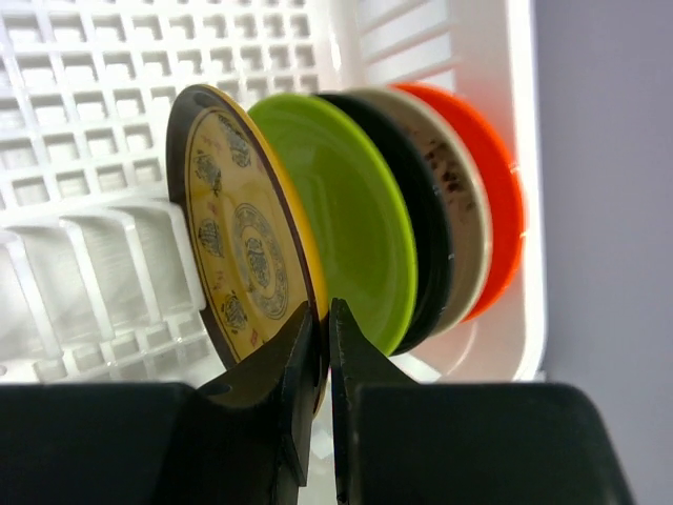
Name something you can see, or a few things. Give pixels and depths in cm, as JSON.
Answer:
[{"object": "lime green plate", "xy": [347, 210], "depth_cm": 20.4}]

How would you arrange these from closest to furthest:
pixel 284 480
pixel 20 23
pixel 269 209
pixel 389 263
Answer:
1. pixel 284 480
2. pixel 269 209
3. pixel 389 263
4. pixel 20 23

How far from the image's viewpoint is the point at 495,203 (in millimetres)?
212

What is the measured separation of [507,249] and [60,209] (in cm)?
24.9

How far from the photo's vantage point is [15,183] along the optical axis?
8.78 inches

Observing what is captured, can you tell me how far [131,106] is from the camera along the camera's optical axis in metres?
0.249

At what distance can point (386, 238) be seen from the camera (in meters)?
0.189

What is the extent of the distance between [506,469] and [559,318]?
0.499 meters

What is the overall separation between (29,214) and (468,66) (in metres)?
0.254

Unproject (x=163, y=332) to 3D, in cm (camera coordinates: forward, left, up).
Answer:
(27.0, 11.4, -5.0)

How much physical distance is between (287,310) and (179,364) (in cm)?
14.4

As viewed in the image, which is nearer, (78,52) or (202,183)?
(202,183)

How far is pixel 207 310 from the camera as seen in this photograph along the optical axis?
0.798ft

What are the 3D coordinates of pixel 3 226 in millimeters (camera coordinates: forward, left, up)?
(223, 182, 16)

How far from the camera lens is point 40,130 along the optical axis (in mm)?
226

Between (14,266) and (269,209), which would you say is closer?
(269,209)

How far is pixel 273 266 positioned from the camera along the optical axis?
0.174 m

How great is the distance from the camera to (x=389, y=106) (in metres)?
0.210
